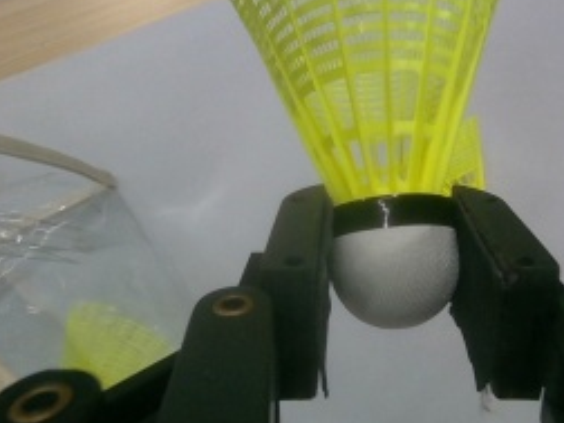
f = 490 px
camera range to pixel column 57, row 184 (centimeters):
34.2
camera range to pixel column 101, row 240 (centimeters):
33.1
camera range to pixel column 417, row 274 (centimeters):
8.0
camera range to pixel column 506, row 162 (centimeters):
37.5
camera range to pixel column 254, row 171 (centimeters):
35.8
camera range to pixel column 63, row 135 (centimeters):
36.1
